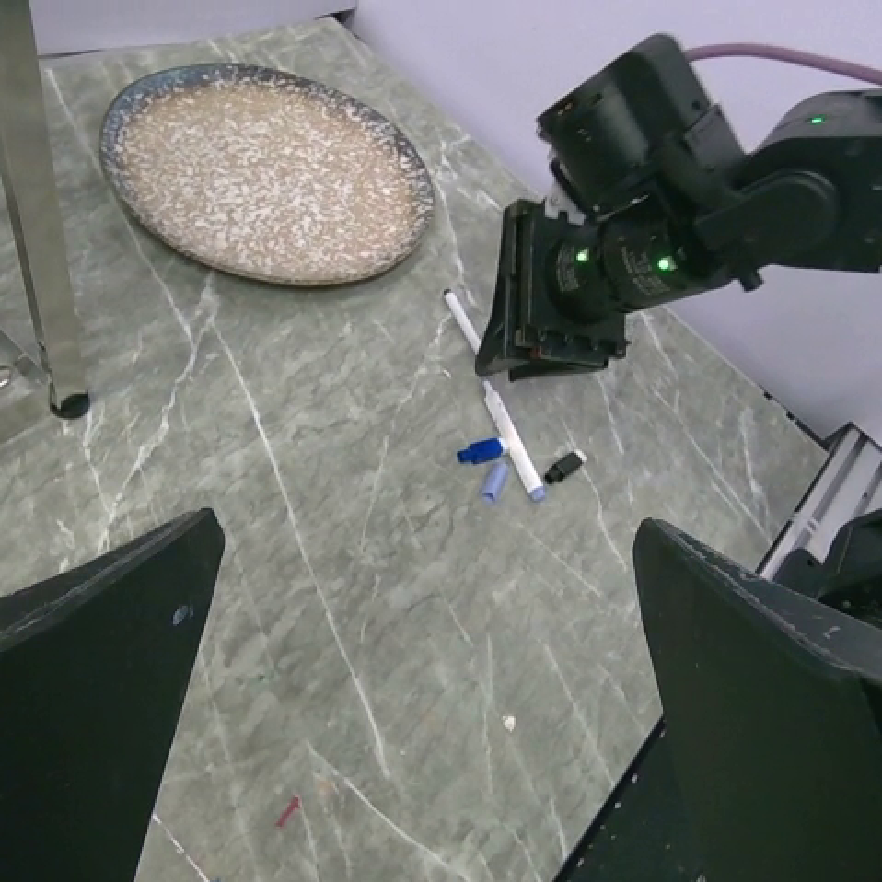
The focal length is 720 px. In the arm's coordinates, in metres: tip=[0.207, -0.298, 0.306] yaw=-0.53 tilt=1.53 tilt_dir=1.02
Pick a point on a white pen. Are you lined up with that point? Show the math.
White pen: pixel (496, 406)
Where the gripper would land, going straight down: (252, 796)
Gap right in the image ≈ 0.135 m
Gap up in the image ≈ 0.286 m
Image right, in the arm's axes = (cos(yaw), sin(yaw)) = (cos(-0.53), sin(-0.53)) = (0.863, -0.506)
Image up, in the arm's axes = (-sin(yaw), cos(yaw)) = (0.506, 0.863)
Move = gap right × image right + gap up × image up = 0.135 × (0.863, -0.506) + 0.286 × (0.506, 0.863) = (0.261, 0.179) m
Target = tip + move = (0.207, -0.298) + (0.261, 0.179) = (0.468, -0.119) m
Distance to move = √(0.261² + 0.179²) = 0.316 m
Lined up (within 0.02 m)? 0.316 ≥ 0.02, so no
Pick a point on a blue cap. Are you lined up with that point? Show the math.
Blue cap: pixel (499, 474)
Where the gripper would land, going straight down: (252, 796)
Gap right in the image ≈ 0.137 m
Gap up in the image ≈ 0.224 m
Image right, in the arm's axes = (cos(yaw), sin(yaw)) = (cos(-0.53), sin(-0.53)) = (0.863, -0.506)
Image up, in the arm's axes = (-sin(yaw), cos(yaw)) = (0.506, 0.863)
Move = gap right × image right + gap up × image up = 0.137 × (0.863, -0.506) + 0.224 × (0.506, 0.863) = (0.232, 0.124) m
Target = tip + move = (0.207, -0.298) + (0.232, 0.124) = (0.439, -0.174) m
Distance to move = √(0.232² + 0.124²) = 0.263 m
Lined up (within 0.02 m)? 0.263 ≥ 0.02, so no
